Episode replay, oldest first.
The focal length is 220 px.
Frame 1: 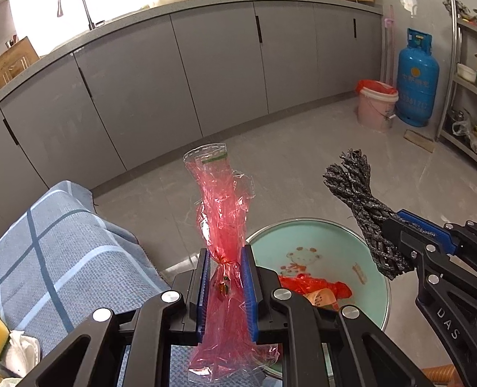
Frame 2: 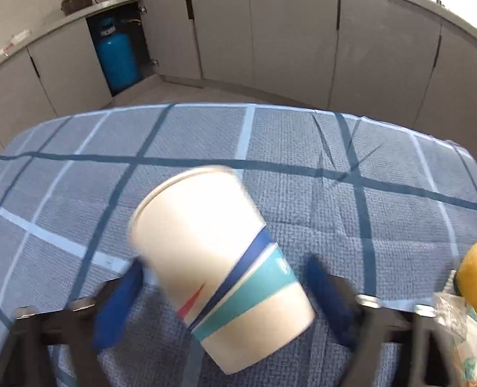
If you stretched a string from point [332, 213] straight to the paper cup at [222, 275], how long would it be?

11.2 centimetres

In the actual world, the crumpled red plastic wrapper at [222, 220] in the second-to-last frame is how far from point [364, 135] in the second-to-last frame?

130.4 centimetres

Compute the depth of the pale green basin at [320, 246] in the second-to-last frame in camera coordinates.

33.6 centimetres

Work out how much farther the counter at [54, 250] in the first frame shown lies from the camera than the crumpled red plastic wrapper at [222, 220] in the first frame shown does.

7.6 centimetres

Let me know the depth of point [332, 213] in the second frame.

15.7 centimetres

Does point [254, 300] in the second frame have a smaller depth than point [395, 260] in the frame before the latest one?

yep

